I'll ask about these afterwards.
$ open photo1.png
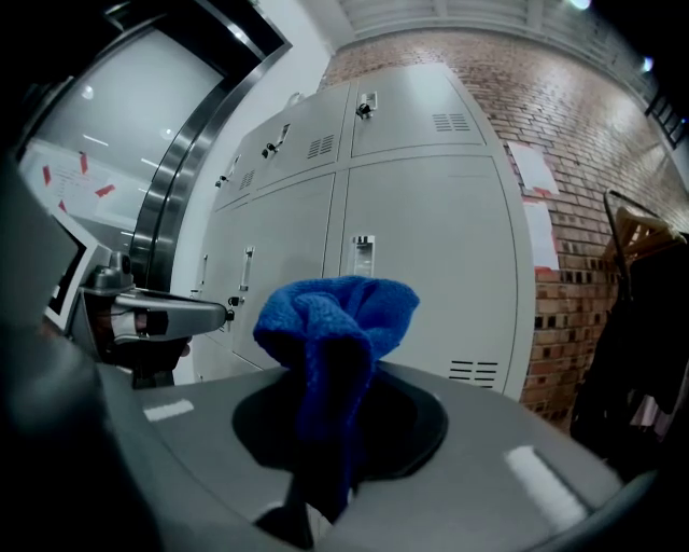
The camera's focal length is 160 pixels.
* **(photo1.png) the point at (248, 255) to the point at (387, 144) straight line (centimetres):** 39.8
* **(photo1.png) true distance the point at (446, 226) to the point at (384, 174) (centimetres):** 13.9
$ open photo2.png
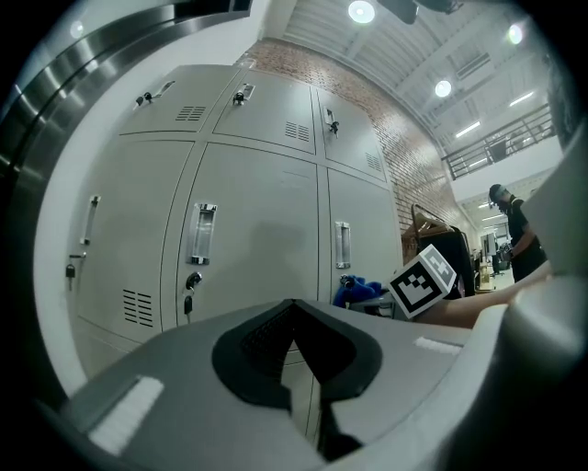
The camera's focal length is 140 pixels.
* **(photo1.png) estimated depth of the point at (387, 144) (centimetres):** 26.3
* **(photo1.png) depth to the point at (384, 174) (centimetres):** 25.4
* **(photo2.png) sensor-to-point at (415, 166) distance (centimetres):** 191.4
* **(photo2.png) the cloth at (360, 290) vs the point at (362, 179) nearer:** cloth at (360, 290)
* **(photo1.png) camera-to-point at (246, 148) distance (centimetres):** 53.4
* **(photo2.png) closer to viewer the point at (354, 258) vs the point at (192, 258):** point at (192, 258)
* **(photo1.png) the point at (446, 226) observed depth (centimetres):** 20.4
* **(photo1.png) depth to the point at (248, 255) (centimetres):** 36.9
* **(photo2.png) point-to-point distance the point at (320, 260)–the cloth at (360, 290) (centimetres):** 9.8
